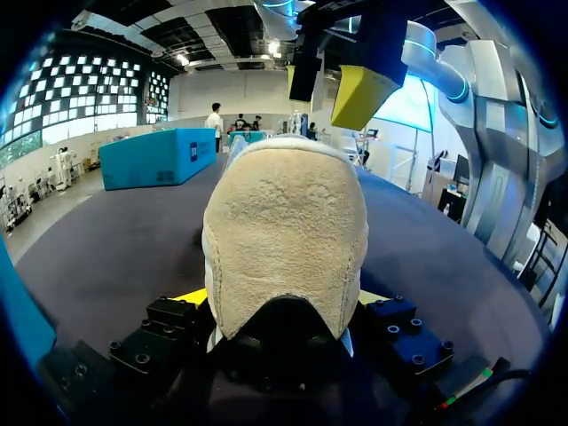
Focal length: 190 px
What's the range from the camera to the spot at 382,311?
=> About 6.5 cm.
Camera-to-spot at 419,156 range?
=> Maybe 257.2 cm.
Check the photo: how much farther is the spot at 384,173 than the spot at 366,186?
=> 293.5 cm behind.
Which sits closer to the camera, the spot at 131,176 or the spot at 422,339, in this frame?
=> That would be the spot at 422,339.
